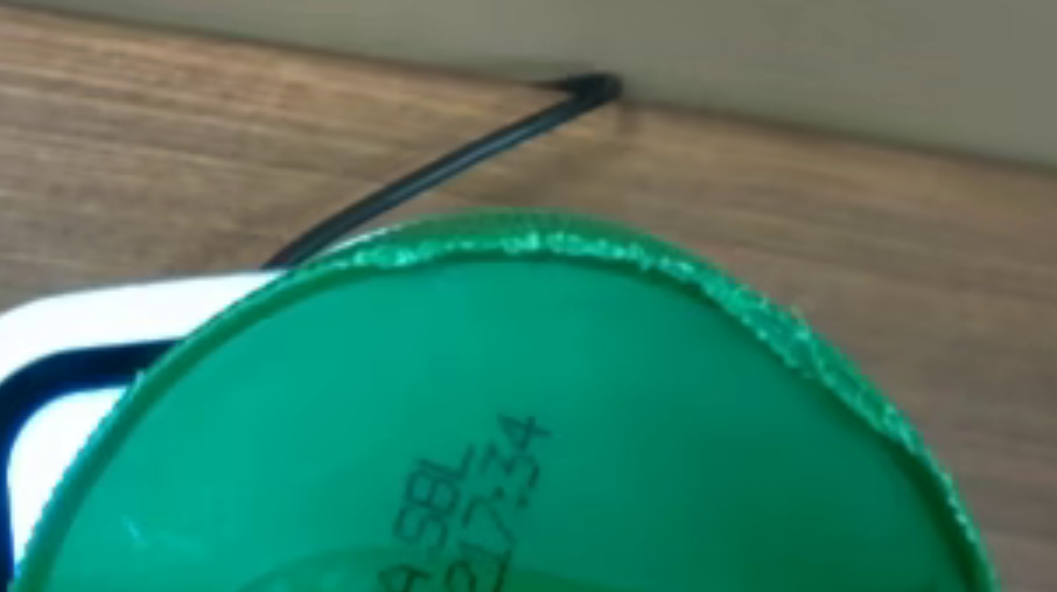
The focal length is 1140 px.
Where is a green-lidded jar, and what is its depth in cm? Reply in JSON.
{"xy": [505, 576], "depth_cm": 7.0}
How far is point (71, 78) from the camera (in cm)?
27.2
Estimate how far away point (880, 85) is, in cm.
30.4
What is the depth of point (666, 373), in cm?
7.2
